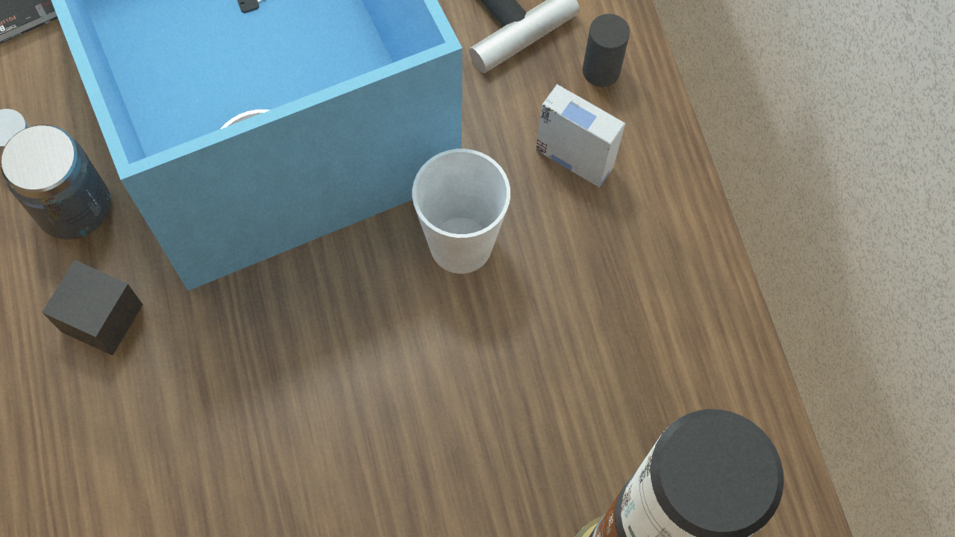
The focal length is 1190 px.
<question>Straight-line distance, the spot at <497, 40> to the cup at <461, 207>, in centimeters? Roughly is fine. Reply in plain English.</question>
<answer>Close to 17 centimeters.</answer>
<question>How far does the cylinder at <605, 50> sit from the box at <579, 135>, in centimeters? Roughly is fine. Reply in plain English.</question>
<answer>approx 9 centimeters</answer>
<question>Say the depth of the cylinder at <605, 50>. Answer in centimeters. Roughly is fine. Reply in plain English.</question>
<answer>Looks like 105 centimeters.</answer>
